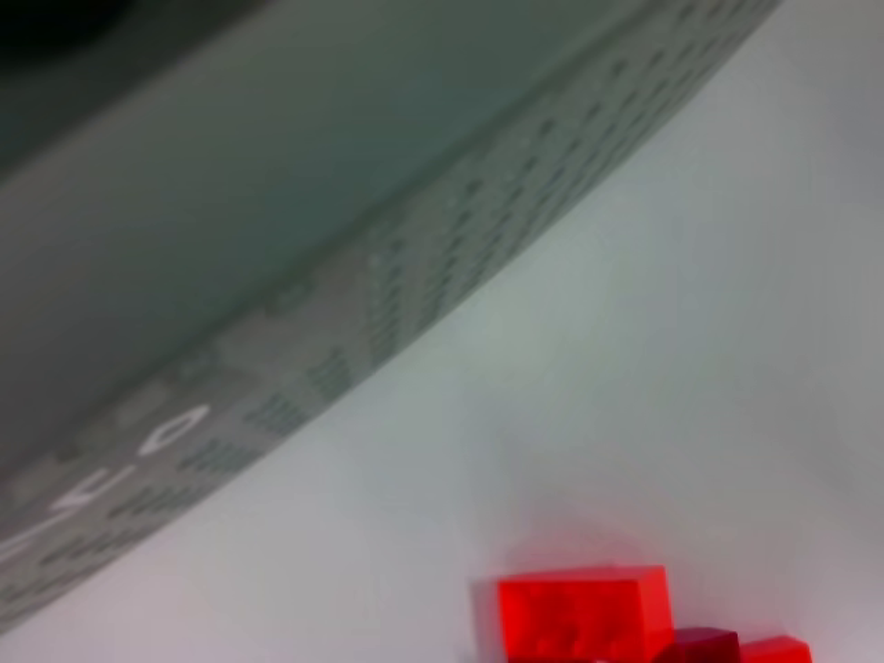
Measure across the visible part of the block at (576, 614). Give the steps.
Actual span ≈ 3.7 cm
Edges: (500, 614), (670, 614)
Apparent span = 670 - 500 = 170 px
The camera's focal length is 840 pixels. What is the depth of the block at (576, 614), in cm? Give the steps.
Distance = focal length * actual span / apparent span = 840 * 3.7 / 170 = 18.3 cm
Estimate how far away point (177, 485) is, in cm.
13.4
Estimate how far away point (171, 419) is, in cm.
9.0
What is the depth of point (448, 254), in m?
0.12
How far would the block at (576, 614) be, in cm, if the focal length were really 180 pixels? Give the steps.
Distance = focal length * actual span / apparent span = 180 * 3.7 / 170 = 3.9 cm
